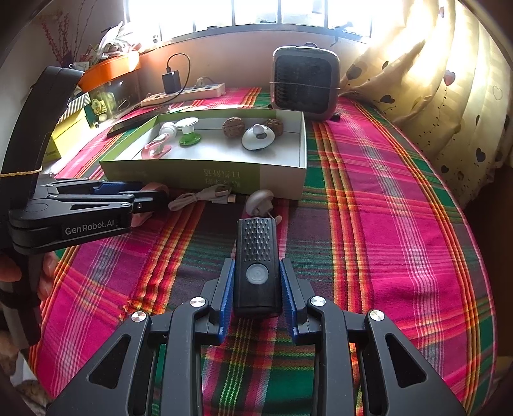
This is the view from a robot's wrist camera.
the black remote grasp width: 25 millimetres
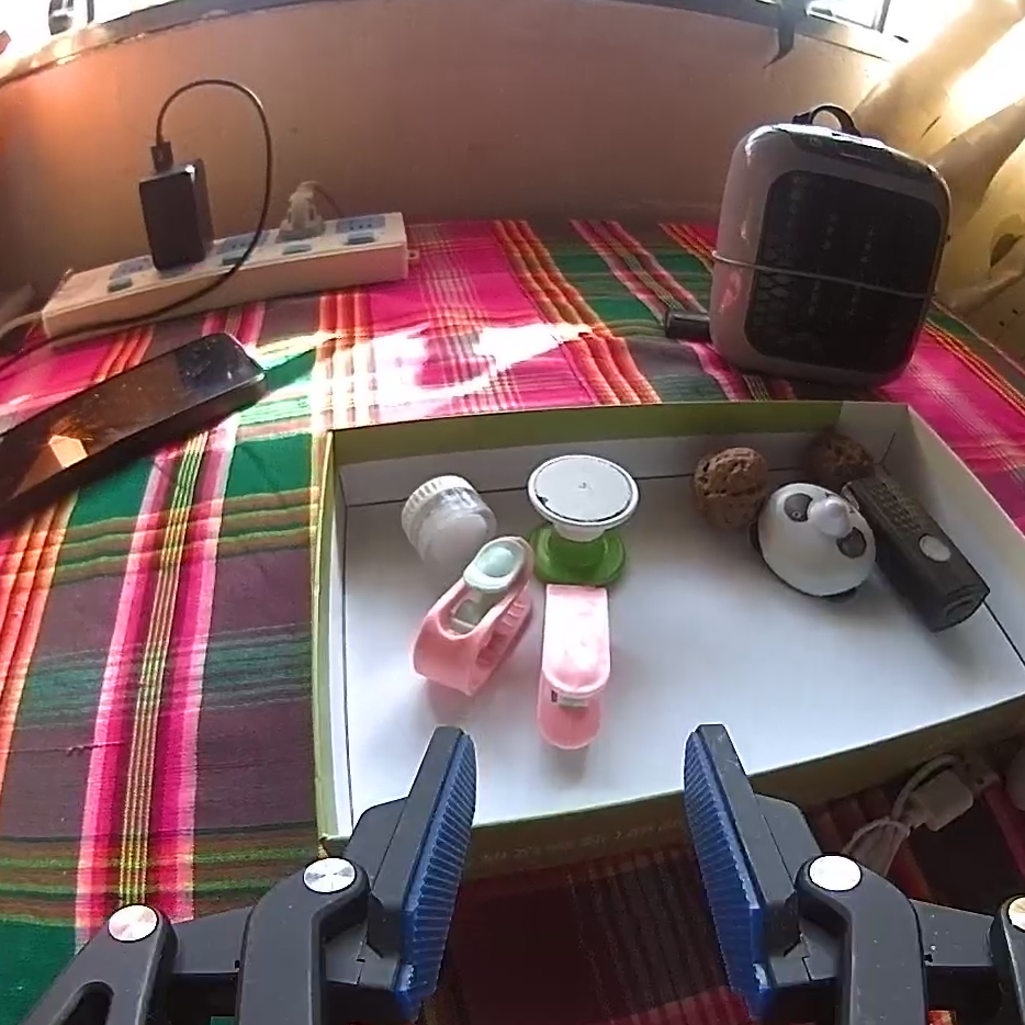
the pink clip at 574,631 grasp width: 17 millimetres
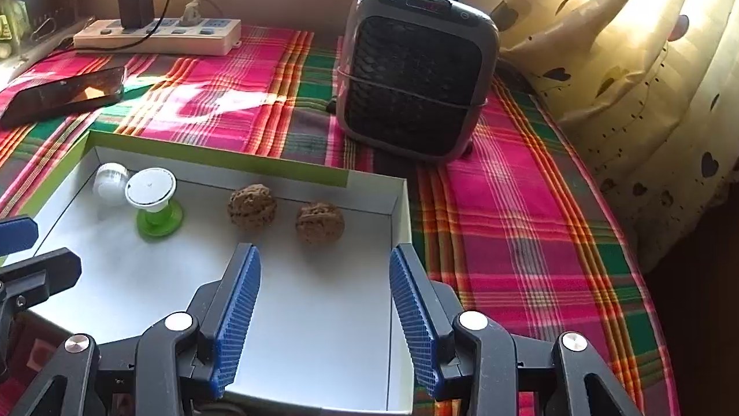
the walnut at 319,223 grasp width: 29 millimetres
